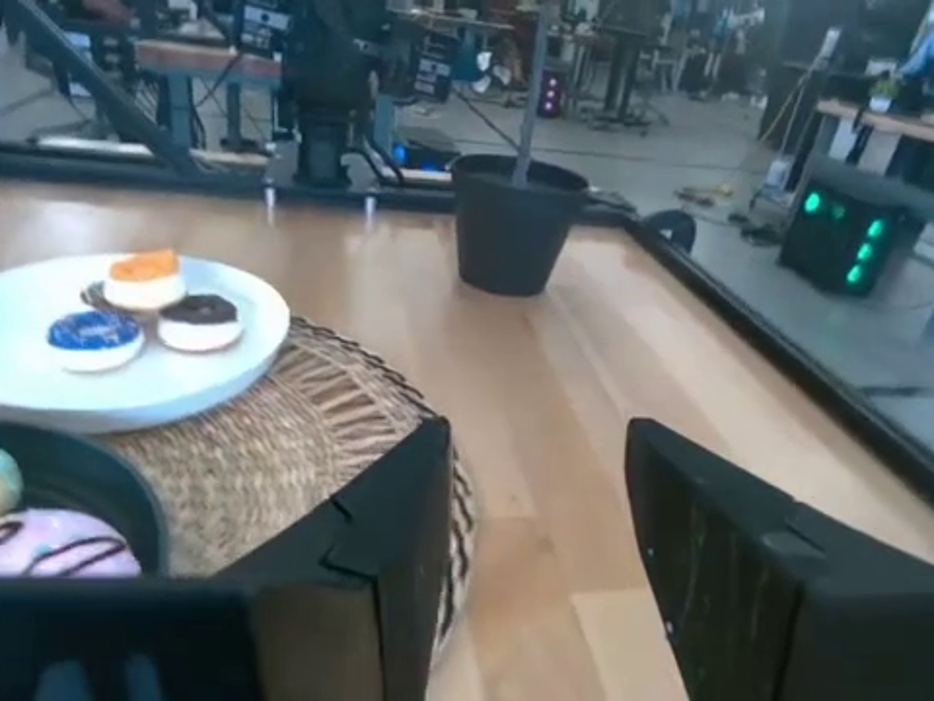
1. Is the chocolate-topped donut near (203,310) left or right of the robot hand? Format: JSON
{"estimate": "left"}
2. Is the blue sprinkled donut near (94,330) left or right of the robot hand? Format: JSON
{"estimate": "left"}
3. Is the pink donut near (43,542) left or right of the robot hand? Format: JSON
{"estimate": "left"}
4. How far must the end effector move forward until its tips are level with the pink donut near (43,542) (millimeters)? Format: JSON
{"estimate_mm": 80}
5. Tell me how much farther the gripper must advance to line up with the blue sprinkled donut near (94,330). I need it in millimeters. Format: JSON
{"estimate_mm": 244}
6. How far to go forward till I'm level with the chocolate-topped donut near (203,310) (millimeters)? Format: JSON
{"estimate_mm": 285}
